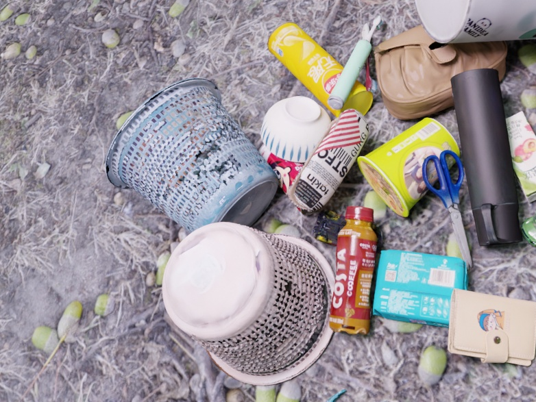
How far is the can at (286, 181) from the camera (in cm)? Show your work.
Opposite edges: (262, 143), (300, 210)
True span parallel to the image plane ≈ 12.4 cm
Span in the image = √((300 − 262)² + (210 − 143)²) = 77 px
Focal length ≈ 630 px
Depth = focal length × true span / span in the image = 630 × 12.4 / 77 = 101.5 cm
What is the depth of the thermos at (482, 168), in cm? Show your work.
Opposite edges: (471, 69), (502, 244)
True span parallel to the image plane ≈ 24.5 cm
Span in the image = √((502 − 471)² + (244 − 69)²) = 178 px
Depth = focal length × true span / span in the image = 630 × 24.5 / 178 = 86.7 cm
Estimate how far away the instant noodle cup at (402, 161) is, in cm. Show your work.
Opposite edges: (376, 192), (448, 131)
True span parallel to the image plane ≈ 14.0 cm
Span in the image = √((448 − 376)² + (192 − 131)²) = 94 px
Depth = focal length × true span / span in the image = 630 × 14.0 / 94 = 93.8 cm
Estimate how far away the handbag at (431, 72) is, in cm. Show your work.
Opposite edges: (381, 97), (506, 43)
True span parallel to the image plane ≈ 21.3 cm
Span in the image = √((506 − 381)² + (97 − 43)²) = 136 px
Depth = focal length × true span / span in the image = 630 × 21.3 / 136 = 98.7 cm
